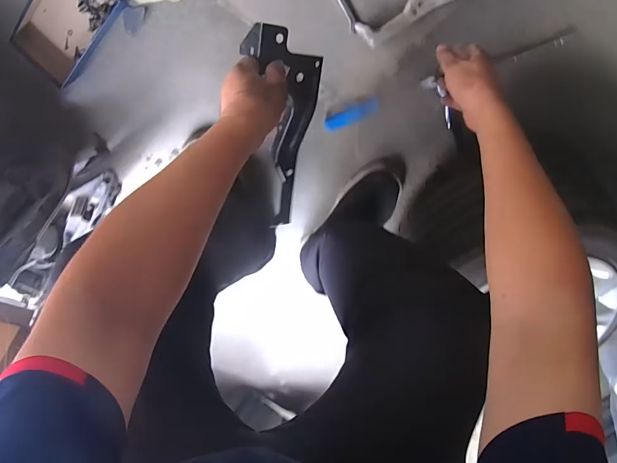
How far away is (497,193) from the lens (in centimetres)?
34.2

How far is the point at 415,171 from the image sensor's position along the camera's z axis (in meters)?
0.731

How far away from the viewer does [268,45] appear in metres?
0.440

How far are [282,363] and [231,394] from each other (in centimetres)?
21.9

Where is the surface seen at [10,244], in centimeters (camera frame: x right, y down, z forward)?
(-54.0, 2.6, 55.2)

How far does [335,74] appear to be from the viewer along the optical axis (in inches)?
24.59

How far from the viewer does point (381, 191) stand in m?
0.718

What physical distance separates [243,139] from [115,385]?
261 mm

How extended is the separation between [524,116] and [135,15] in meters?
0.726

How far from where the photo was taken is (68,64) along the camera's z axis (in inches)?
23.05

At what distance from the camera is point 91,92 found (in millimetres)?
637

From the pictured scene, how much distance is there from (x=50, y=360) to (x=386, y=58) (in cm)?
61.6

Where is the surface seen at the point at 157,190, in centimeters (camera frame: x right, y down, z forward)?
(-11.9, -3.2, 28.9)

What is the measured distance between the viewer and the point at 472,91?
0.397 m

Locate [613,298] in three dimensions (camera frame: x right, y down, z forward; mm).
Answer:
(650, 141, 625)

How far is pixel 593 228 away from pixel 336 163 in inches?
19.97

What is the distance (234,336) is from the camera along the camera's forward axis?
123.7 centimetres
